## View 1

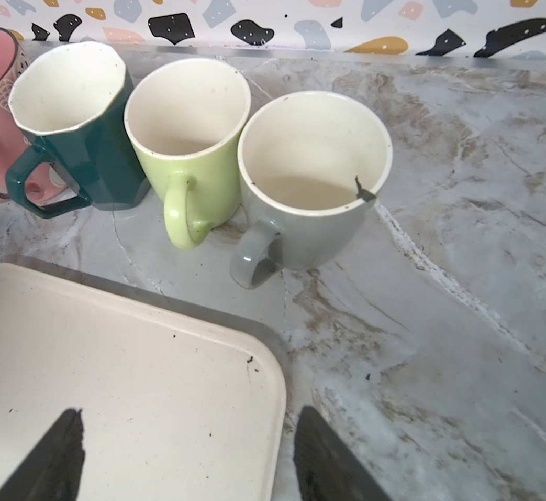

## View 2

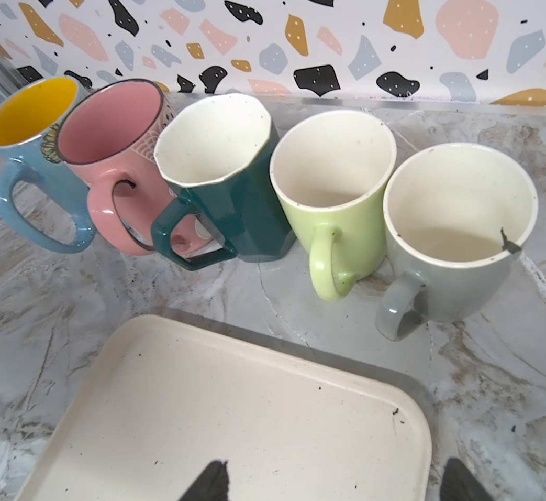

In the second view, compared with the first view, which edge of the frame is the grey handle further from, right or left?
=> left
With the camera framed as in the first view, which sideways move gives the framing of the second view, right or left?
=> left
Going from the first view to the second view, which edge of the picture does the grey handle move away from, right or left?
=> left
